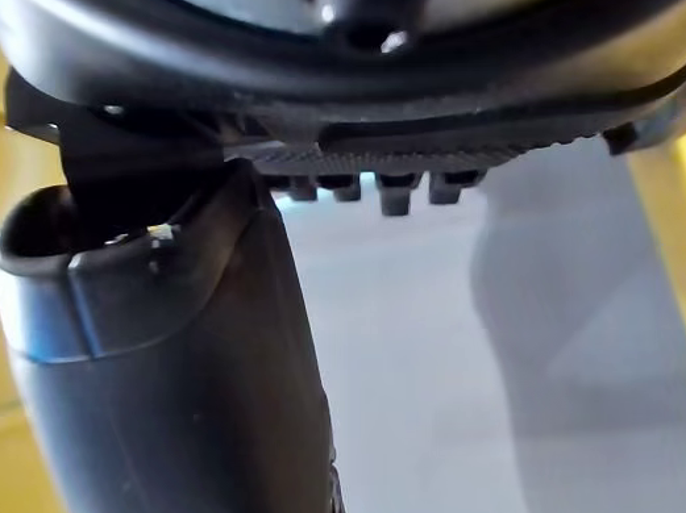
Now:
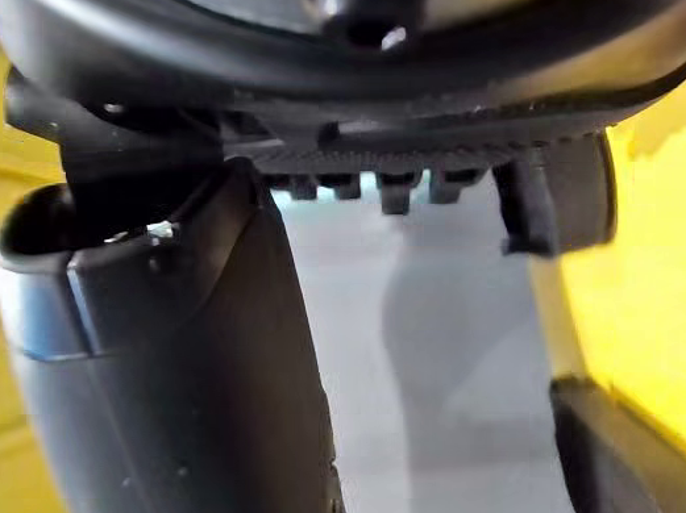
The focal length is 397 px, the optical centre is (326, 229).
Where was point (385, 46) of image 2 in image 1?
moved
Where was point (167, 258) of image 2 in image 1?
on the gripper
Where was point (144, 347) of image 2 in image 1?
on the gripper
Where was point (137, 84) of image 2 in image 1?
on the gripper
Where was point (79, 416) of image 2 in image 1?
moved
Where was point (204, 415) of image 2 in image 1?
on the gripper
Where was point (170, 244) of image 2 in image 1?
on the gripper
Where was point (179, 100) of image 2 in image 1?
on the gripper
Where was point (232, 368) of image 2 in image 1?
on the gripper
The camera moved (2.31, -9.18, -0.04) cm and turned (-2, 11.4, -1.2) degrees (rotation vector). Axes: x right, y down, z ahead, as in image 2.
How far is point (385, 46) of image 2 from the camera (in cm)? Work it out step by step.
Same point in image 1: it moved, so can't triangulate
Depth by eye: about 5.9 cm
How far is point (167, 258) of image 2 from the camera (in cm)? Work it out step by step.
Same point in image 1: it moves with the camera, so can't triangulate
Depth by eye: about 4.7 cm
